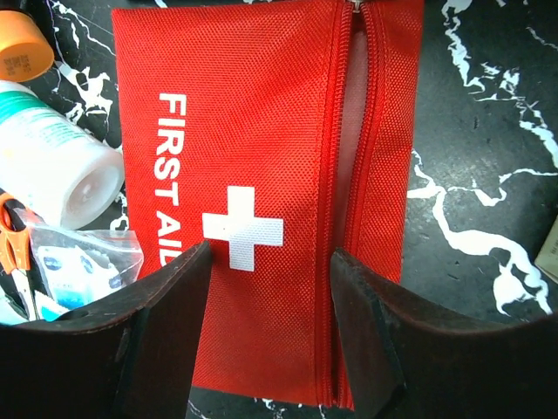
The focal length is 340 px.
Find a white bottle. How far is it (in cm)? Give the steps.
Location: (63, 174)
Edge pixels: (16, 198), (70, 121)
Size in the image = sqrt((70 - 16)^2 + (198 - 121)^2) = 94 px
Physical size ≈ 4.1 cm
Distance from the camera = focal length * physical size / size in the image = 340 * 4.1 / 94 = 14.8 cm
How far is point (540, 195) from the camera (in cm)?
14.5
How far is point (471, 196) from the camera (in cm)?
15.1
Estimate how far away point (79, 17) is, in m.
0.17
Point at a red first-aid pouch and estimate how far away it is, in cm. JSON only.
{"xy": [266, 113], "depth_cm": 13.6}
